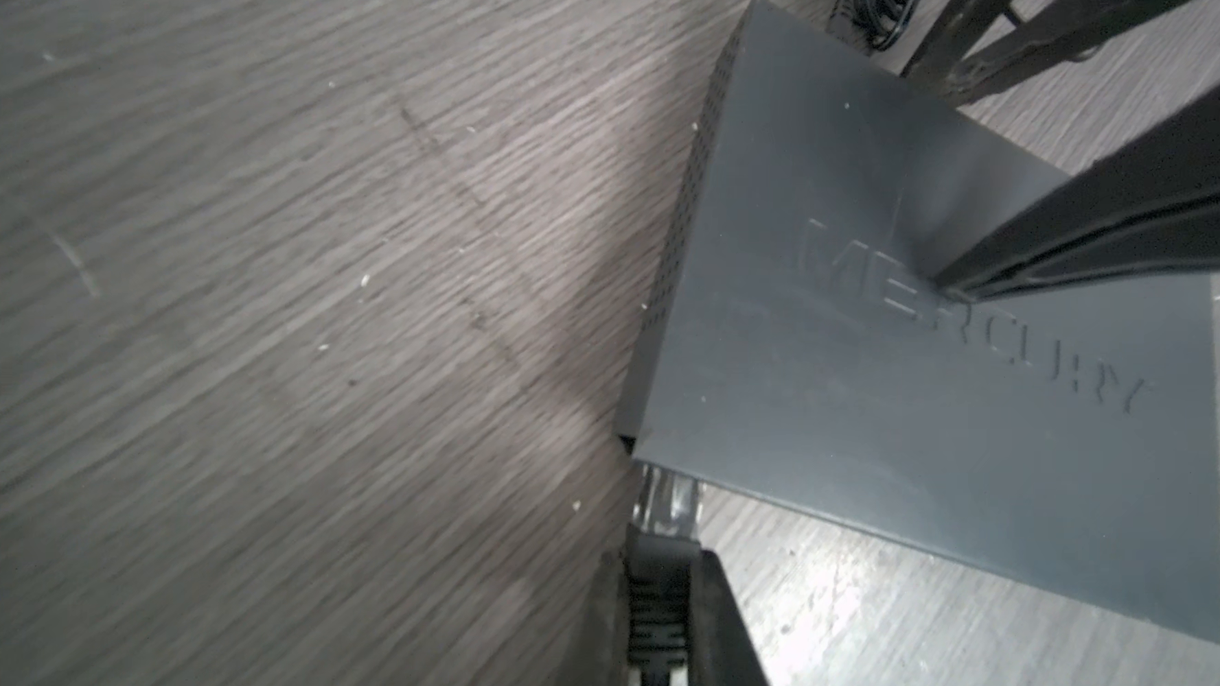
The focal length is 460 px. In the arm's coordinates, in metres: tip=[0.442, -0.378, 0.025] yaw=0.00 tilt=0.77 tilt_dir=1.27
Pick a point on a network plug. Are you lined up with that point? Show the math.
Network plug: at (663, 529)
Going straight down, the gripper lands at: (649, 582)
Gap right in the image ~ 0.001 m
Gap up in the image ~ 0.011 m
Image right, in the arm's axes = (cos(yaw), sin(yaw)) = (cos(0.00), sin(0.00)) = (1.000, 0.000)
Image up, in the arm's axes = (-sin(yaw), cos(yaw)) = (0.000, 1.000)
Move = gap right * image right + gap up * image up = 0.001 * (1.000, 0.000) + 0.011 * (0.000, 1.000) = (0.001, 0.011) m
Goal = tip + move = (0.442, -0.378) + (0.001, 0.011) = (0.443, -0.367) m
Length of the move = sqrt(0.001**2 + 0.011**2) = 0.011 m
Lined up (within 0.02 m)? 0.011 < 0.02, so yes
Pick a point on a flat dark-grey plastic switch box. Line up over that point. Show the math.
Flat dark-grey plastic switch box: at (907, 423)
Going straight down, the gripper lands at: (649, 582)
Gap right in the image ~ 0.055 m
Gap up in the image ~ 0.030 m
Image right, in the arm's axes = (cos(yaw), sin(yaw)) = (cos(0.00), sin(0.00)) = (1.000, 0.000)
Image up, in the arm's axes = (-sin(yaw), cos(yaw)) = (0.000, 1.000)
Move = gap right * image right + gap up * image up = 0.055 * (1.000, 0.000) + 0.030 * (0.000, 1.000) = (0.055, 0.030) m
Goal = tip + move = (0.442, -0.378) + (0.055, 0.030) = (0.497, -0.348) m
Length of the move = sqrt(0.055**2 + 0.030**2) = 0.063 m
Lined up already (within 0.02 m)? 0.063 >= 0.02, so no
